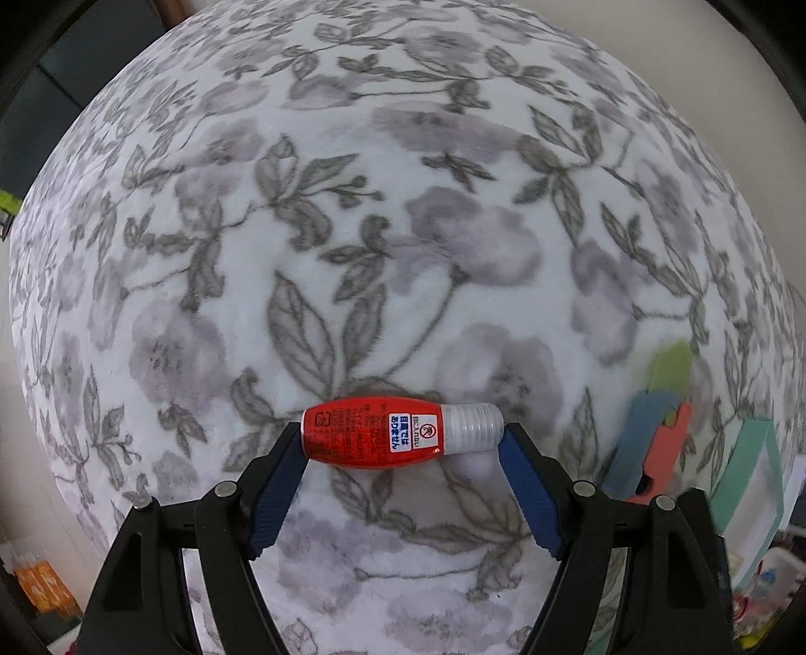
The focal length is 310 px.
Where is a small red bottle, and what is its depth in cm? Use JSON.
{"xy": [353, 433], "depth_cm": 10.3}
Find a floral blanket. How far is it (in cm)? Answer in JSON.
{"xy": [306, 203], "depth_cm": 12.3}
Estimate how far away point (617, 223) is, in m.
0.125
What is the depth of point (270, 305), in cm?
11.9
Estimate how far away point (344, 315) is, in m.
0.119
